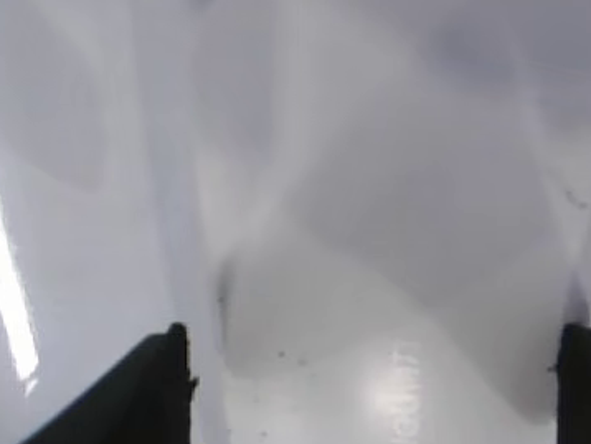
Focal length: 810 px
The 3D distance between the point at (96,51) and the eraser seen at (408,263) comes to seventy-one millimetres.
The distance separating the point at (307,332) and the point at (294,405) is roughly fourteen millimetres.
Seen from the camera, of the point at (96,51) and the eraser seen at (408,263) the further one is the point at (96,51).
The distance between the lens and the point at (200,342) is one hundred seventy-five millimetres.
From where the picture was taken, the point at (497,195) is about one hundred eighteen millimetres away.
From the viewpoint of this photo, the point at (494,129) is one hundred fifteen millimetres away.
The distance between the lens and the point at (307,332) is one hundred thirty millimetres.
